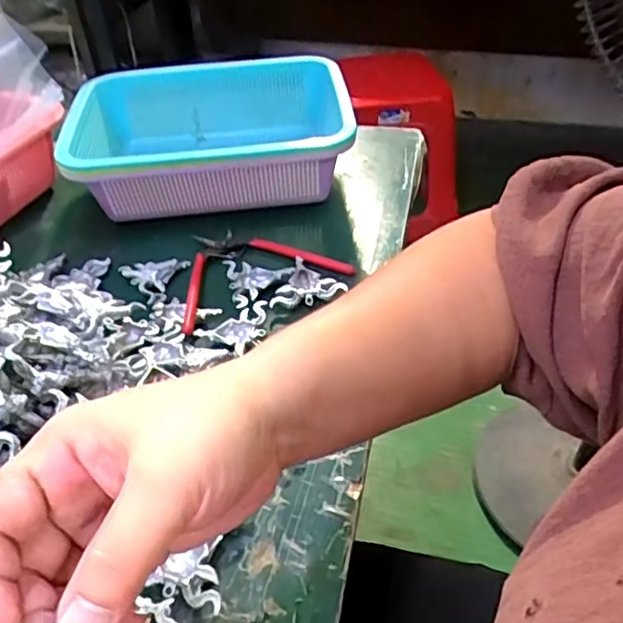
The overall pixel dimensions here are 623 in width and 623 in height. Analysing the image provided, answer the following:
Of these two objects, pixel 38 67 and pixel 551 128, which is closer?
pixel 38 67

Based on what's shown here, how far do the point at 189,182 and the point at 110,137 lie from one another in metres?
0.153

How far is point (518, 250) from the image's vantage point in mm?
296

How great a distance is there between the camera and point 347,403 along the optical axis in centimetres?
26.0

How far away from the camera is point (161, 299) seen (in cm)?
49.6

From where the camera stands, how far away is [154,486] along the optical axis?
191mm

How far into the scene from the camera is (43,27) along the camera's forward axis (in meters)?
1.619

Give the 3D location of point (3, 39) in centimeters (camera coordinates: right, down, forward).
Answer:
(-26.9, -23.7, 53.3)

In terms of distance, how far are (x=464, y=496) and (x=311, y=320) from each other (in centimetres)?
90.7

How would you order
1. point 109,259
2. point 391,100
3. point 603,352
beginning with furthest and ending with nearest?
point 391,100
point 109,259
point 603,352

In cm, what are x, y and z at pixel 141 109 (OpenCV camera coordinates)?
(-17.8, -21.1, 63.9)

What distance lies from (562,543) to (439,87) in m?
1.106

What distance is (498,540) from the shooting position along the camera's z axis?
1080 mm

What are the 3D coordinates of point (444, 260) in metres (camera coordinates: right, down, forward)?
(0.068, -0.026, 0.312)

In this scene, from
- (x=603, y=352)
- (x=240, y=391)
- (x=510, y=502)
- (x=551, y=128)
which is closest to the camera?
(x=240, y=391)

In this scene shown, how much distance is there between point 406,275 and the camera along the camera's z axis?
1.003ft

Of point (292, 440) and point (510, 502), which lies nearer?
point (292, 440)

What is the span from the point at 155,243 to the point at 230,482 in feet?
1.254

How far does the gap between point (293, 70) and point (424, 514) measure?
31.41 inches

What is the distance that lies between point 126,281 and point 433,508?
2.553ft

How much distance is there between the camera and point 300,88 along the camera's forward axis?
23.91 inches

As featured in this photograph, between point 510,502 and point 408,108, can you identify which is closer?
point 510,502

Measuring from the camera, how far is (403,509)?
42.72 inches
